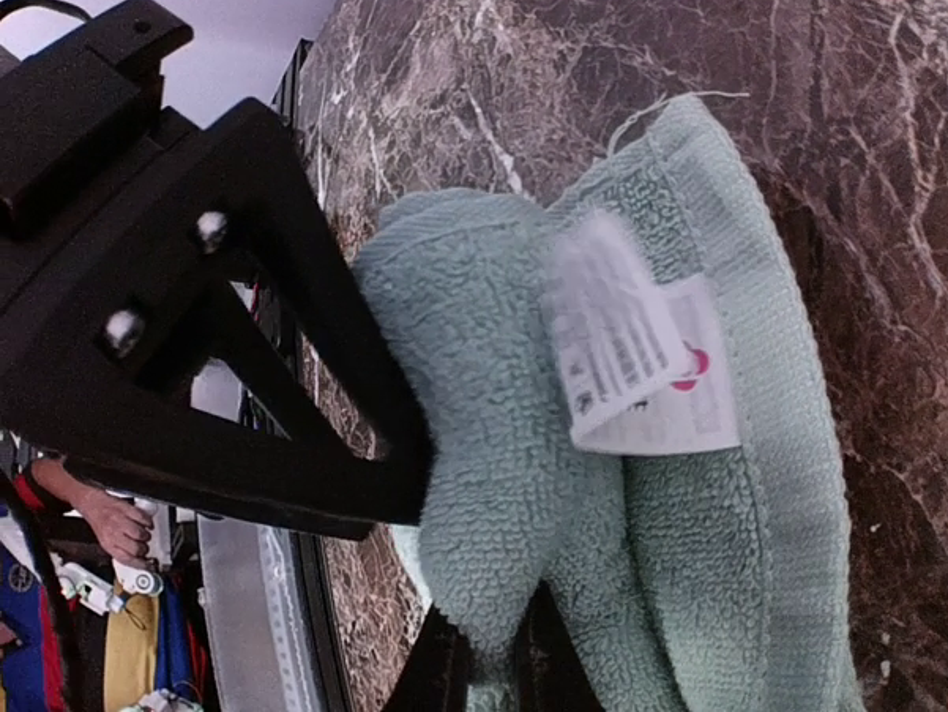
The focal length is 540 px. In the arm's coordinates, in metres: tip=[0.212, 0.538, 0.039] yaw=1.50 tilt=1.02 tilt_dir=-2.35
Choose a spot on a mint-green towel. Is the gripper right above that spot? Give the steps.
Mint-green towel: at (696, 570)
Where the gripper would land: (600, 575)
Gap right in the picture ≈ 0.032 m
Gap up in the picture ≈ 0.010 m
Picture right, in the arm's axes = (cos(yaw), sin(yaw)) = (cos(1.50), sin(1.50)) = (0.071, 0.997)
Picture up, in the arm's axes = (-sin(yaw), cos(yaw)) = (-0.997, 0.071)
Move = gap right * picture right + gap up * picture up = 0.032 * (0.071, 0.997) + 0.010 * (-0.997, 0.071) = (-0.008, 0.033) m
Goal = tip + move = (0.212, 0.538) + (-0.008, 0.033) = (0.204, 0.571) m
Distance to move = sqrt((-0.008)^2 + 0.033^2) = 0.034 m
Lined up (within 0.02 m)? 0.034 >= 0.02, so no
